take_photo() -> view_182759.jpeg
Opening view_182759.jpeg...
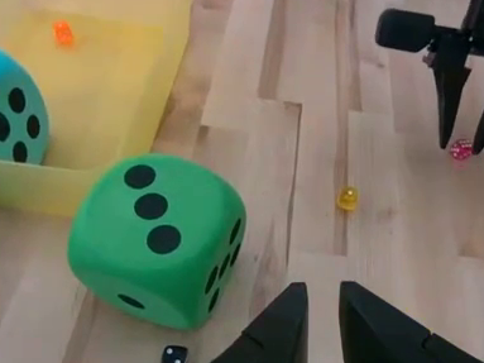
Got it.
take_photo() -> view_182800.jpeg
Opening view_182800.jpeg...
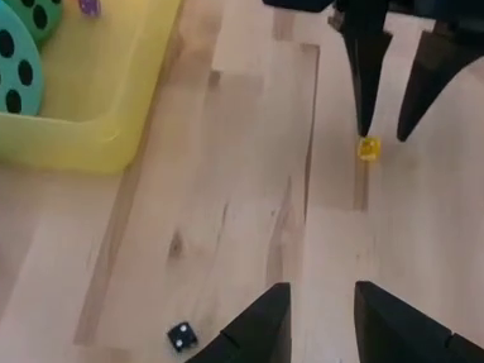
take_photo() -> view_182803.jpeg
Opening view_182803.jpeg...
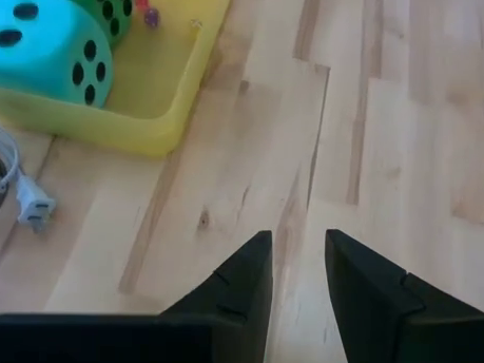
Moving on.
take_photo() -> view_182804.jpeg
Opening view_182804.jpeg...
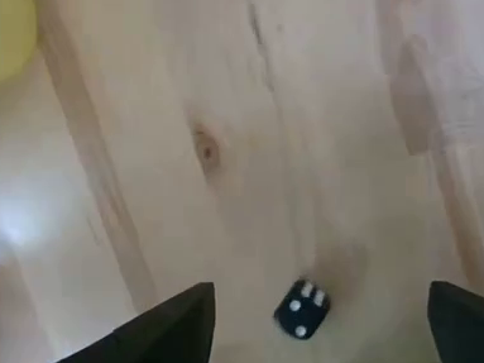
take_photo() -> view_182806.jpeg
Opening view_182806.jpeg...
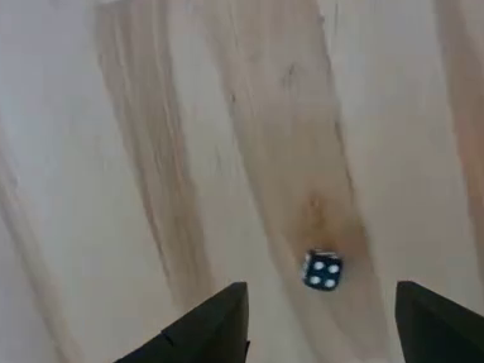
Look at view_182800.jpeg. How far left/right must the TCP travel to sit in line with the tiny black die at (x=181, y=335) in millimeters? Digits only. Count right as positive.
-71
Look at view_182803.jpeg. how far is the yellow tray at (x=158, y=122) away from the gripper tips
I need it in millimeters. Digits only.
176
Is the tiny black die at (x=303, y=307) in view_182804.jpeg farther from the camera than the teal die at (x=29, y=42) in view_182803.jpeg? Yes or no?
no
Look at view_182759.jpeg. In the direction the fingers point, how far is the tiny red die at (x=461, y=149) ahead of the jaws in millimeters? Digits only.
269
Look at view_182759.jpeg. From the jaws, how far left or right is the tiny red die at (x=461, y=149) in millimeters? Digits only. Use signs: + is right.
+144
